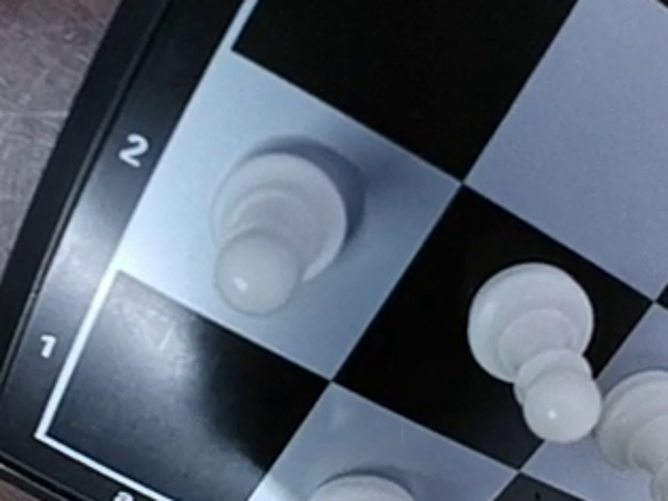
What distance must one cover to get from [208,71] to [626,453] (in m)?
0.073

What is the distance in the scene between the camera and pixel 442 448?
0.099 metres

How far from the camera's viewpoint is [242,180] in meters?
0.081

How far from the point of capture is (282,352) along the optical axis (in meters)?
0.094

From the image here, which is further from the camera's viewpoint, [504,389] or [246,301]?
[504,389]

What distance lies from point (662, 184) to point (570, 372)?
0.096 feet

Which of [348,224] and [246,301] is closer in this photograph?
[246,301]

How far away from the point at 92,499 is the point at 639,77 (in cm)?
9.8

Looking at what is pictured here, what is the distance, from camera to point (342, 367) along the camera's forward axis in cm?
9.4

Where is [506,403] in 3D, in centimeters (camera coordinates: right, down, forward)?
(2.4, 2.1, 9.6)

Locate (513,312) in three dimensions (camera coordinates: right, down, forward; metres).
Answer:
(0.021, 0.007, 0.084)

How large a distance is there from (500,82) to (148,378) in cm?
6.0

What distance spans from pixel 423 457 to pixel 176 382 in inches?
1.42

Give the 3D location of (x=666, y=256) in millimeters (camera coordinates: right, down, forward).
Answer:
(43, 1, 88)

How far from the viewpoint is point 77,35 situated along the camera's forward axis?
95 millimetres

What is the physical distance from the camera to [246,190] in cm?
8.0

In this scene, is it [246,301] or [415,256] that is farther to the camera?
[415,256]

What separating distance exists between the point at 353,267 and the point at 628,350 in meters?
0.040

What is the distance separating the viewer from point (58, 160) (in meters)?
0.087

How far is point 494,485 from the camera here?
0.332 ft

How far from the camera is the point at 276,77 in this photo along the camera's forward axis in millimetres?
81
